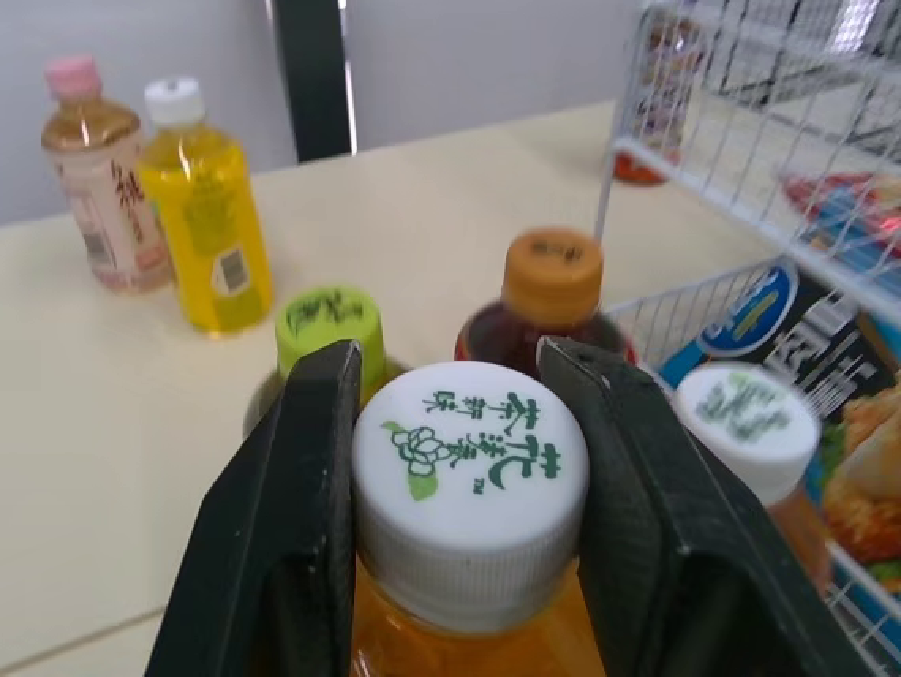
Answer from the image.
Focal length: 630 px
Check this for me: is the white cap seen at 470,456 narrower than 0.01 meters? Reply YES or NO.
NO.
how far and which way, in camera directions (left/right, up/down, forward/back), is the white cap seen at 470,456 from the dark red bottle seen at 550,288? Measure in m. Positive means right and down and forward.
-0.036, +0.022, -0.111
